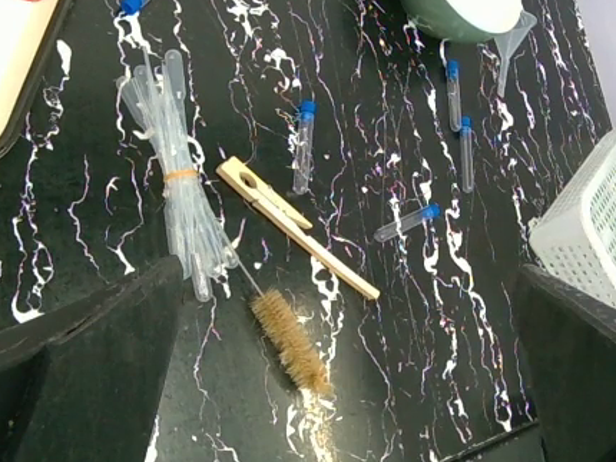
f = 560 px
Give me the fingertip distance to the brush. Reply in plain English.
About 29.4 centimeters straight-line.
